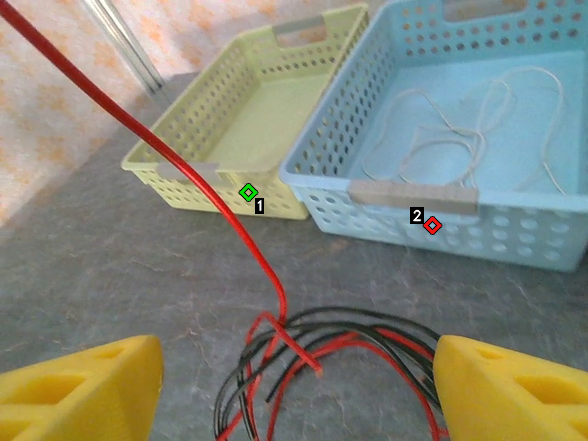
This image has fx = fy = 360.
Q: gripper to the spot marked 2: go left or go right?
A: right
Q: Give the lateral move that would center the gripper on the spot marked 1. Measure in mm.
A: 47mm to the left
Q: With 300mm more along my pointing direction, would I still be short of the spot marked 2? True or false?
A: false
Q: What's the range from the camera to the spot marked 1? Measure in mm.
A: 341mm
